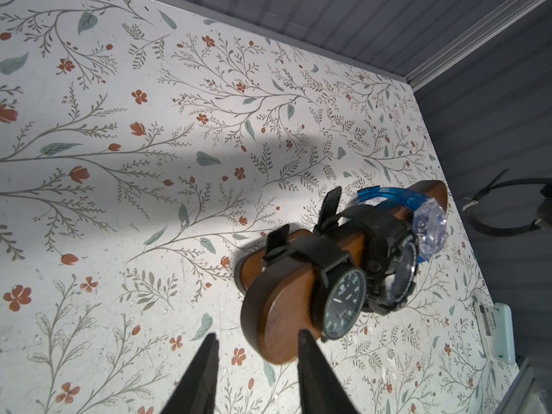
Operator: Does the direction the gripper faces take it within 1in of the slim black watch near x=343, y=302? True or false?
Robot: False
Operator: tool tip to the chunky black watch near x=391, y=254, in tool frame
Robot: 3.2in to the right, 0.1in up and 2.0in forward to get there.
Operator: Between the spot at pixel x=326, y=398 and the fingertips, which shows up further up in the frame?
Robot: The fingertips are further up in the frame.
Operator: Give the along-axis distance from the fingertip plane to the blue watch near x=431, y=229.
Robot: I'd say 3.4in.
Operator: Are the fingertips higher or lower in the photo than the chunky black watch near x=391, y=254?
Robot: The fingertips are lower in the photo.
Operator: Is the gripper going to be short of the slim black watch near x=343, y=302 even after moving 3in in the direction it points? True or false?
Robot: False
